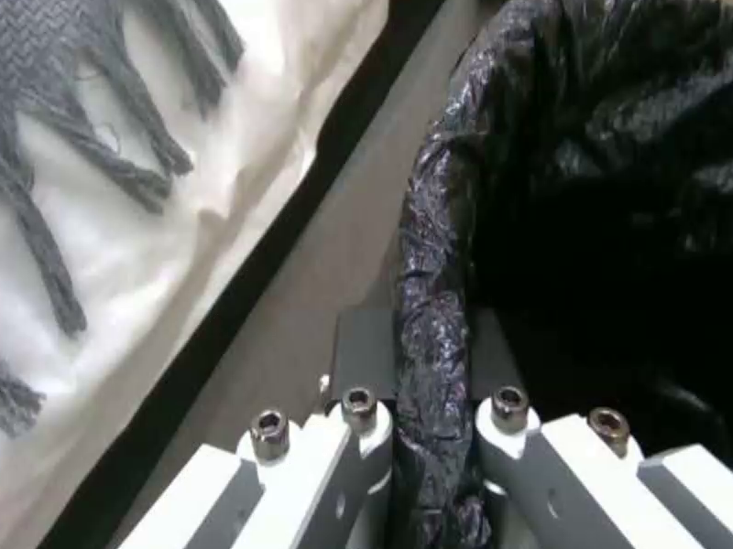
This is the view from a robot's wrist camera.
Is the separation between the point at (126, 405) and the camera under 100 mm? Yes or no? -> no
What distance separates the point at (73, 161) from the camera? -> approximately 285 mm
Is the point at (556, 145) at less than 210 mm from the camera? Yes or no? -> yes
